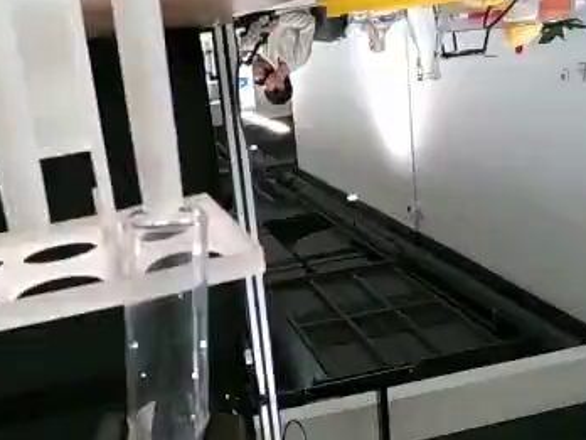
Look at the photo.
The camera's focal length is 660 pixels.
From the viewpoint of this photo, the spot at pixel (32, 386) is 140.0 cm away.
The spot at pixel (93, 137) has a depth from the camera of 16.3 cm.
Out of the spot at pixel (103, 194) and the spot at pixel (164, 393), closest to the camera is the spot at pixel (164, 393).
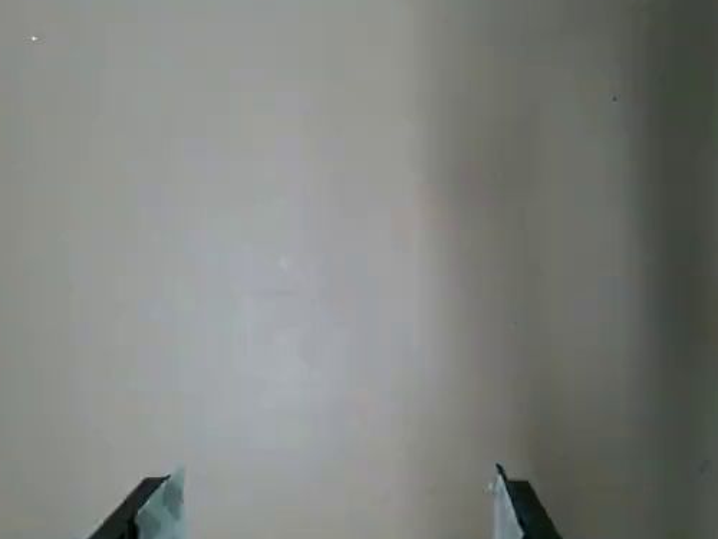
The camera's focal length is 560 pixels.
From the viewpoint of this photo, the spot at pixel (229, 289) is 56.1 cm away.
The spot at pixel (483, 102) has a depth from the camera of 52.5 cm.
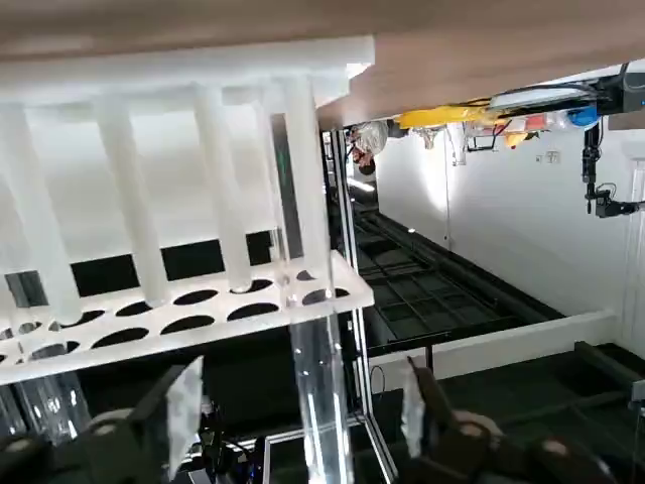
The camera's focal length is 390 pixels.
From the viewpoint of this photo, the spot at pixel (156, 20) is 8.3 cm away.
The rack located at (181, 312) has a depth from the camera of 17.9 cm.
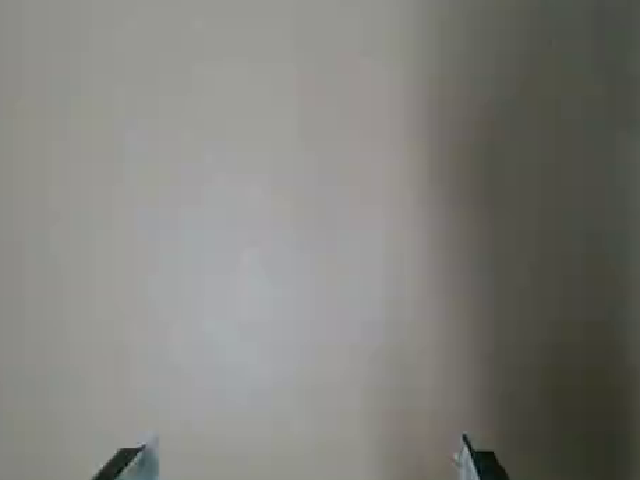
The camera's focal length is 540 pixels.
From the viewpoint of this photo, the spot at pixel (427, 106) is 57.5 cm away.
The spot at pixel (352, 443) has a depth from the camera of 63.6 cm.
